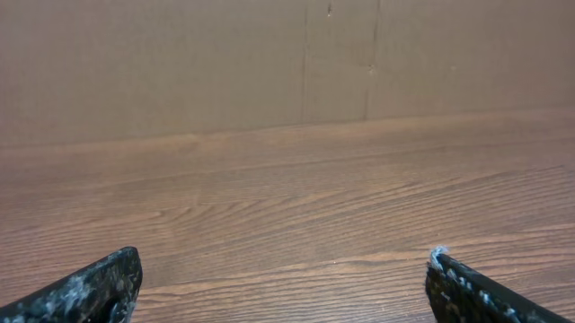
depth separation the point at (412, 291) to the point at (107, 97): 267 mm
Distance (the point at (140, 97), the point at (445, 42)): 630 mm
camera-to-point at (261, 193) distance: 419 mm
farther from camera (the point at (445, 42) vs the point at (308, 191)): the point at (445, 42)
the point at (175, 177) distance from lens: 460 mm
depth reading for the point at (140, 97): 556 mm
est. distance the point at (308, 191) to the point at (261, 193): 67 mm
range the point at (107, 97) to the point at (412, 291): 587 mm
